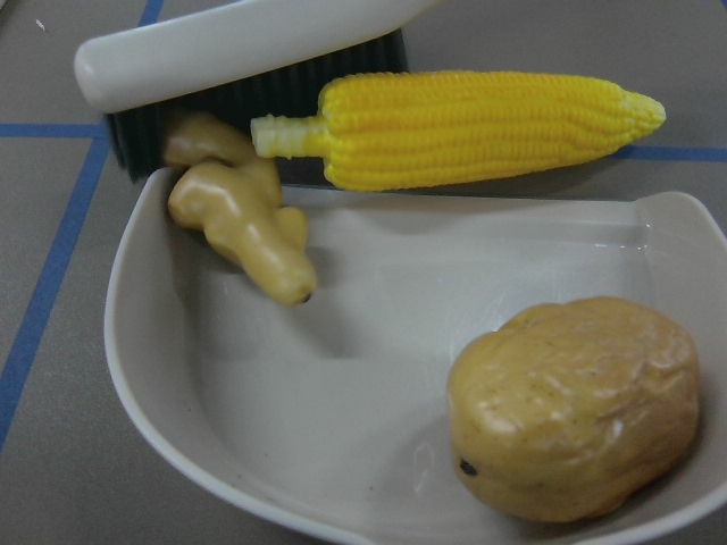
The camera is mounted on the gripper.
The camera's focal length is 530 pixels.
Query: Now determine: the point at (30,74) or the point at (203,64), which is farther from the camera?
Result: point at (30,74)
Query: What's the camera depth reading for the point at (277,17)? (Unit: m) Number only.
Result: 0.196
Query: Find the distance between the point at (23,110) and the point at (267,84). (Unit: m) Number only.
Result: 0.151
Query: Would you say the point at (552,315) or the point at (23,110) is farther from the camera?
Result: point at (23,110)
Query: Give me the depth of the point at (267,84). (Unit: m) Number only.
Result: 0.228
